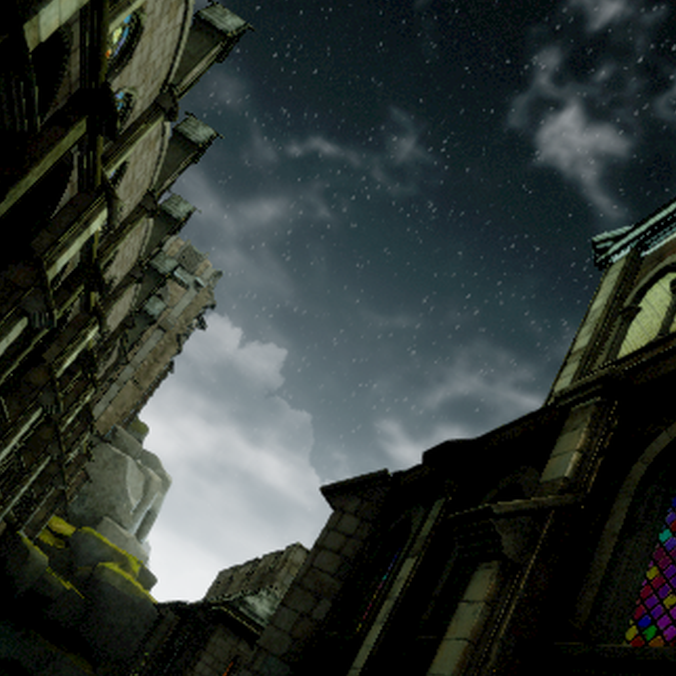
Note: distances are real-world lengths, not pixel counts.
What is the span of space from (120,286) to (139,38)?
15653 mm

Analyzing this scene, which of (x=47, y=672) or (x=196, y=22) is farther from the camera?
(x=47, y=672)

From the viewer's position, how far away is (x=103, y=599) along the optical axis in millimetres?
31551

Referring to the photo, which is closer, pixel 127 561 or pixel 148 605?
pixel 148 605

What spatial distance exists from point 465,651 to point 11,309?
10272 millimetres

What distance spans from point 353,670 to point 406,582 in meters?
1.15

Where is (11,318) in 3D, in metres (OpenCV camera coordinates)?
(-6.30, -0.38, 12.08)

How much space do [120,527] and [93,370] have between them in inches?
884

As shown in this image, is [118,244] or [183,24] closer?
[183,24]

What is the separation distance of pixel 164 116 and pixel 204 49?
297 cm

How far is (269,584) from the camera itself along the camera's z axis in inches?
931

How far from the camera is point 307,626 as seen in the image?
9462 millimetres

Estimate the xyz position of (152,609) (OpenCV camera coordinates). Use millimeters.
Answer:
(-9315, 13563, 31409)

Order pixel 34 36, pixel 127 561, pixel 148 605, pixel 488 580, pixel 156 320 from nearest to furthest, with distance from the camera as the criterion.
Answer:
pixel 488 580
pixel 34 36
pixel 148 605
pixel 127 561
pixel 156 320

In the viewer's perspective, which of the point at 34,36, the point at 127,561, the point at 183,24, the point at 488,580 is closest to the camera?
the point at 488,580

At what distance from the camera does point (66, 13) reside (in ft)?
27.7

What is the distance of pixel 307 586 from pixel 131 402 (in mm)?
39093

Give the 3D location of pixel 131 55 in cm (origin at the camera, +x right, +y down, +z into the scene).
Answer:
(-595, -791, 1884)

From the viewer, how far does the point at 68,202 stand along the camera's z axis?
13354mm

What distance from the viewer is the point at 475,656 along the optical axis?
5.30 m

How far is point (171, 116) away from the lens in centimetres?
2296

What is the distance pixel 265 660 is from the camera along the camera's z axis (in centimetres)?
926

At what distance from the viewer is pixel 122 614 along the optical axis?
31312mm
